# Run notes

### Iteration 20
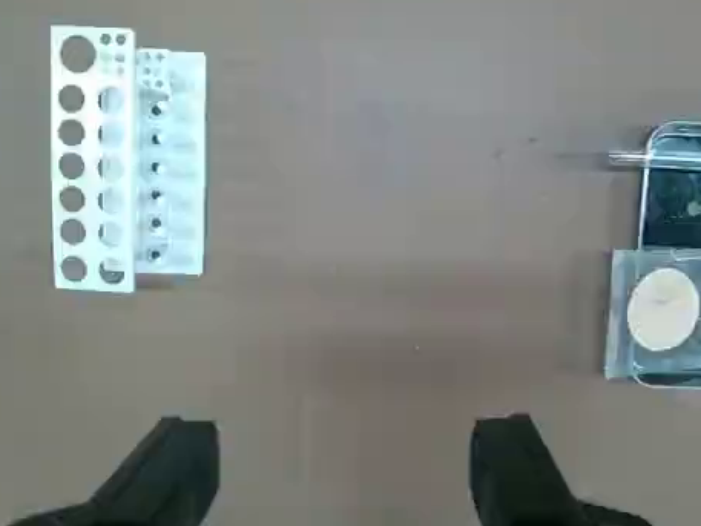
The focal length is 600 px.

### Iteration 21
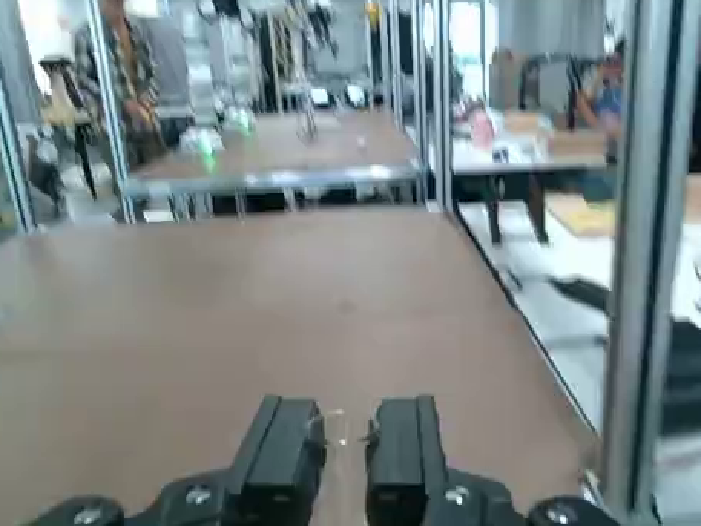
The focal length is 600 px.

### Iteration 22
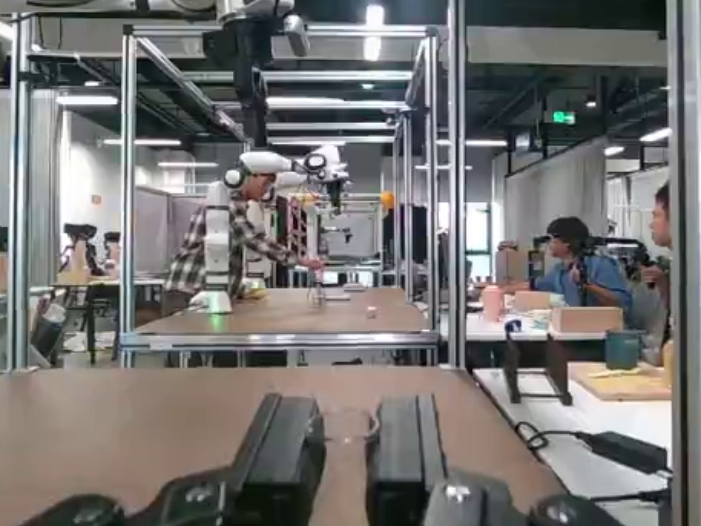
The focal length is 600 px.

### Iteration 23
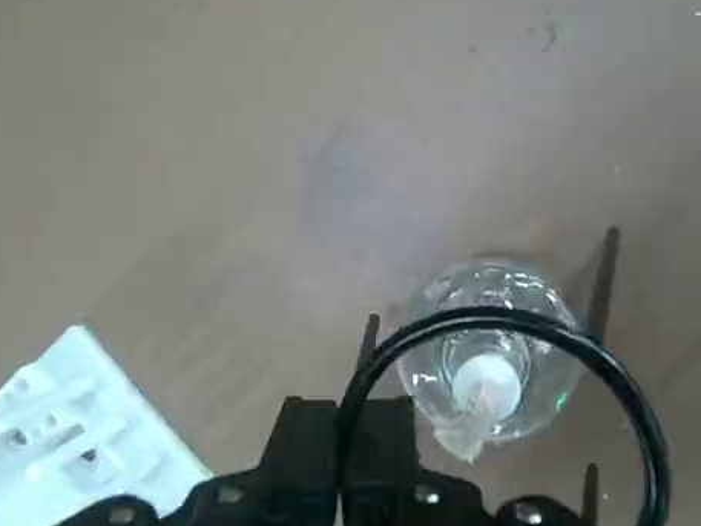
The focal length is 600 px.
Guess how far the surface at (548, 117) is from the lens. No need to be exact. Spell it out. twenty-seven centimetres
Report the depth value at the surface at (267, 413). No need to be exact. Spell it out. thirty-two centimetres
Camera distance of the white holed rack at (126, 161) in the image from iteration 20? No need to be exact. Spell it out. fifty-one centimetres
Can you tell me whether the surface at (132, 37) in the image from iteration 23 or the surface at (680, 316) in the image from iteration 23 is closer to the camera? the surface at (680, 316) in the image from iteration 23
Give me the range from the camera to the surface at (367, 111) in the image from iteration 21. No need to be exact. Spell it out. four hundred fifty-one centimetres
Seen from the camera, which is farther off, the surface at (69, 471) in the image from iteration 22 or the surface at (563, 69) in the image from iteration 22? the surface at (563, 69) in the image from iteration 22
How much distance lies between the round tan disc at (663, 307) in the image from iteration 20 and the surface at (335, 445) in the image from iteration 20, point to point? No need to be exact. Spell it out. thirty-six centimetres
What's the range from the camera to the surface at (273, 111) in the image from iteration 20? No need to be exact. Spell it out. fifty-eight centimetres
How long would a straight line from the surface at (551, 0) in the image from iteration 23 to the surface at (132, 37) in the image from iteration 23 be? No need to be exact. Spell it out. twenty-one centimetres
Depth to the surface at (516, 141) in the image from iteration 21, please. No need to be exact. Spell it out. two hundred sixty-nine centimetres
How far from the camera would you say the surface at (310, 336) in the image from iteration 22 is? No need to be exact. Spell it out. two hundred thirty-two centimetres
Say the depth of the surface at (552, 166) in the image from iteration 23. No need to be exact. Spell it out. twenty-seven centimetres
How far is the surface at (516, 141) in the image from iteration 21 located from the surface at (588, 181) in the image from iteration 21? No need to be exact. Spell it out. one hundred seventeen centimetres
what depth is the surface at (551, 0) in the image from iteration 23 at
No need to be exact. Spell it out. twenty-six centimetres
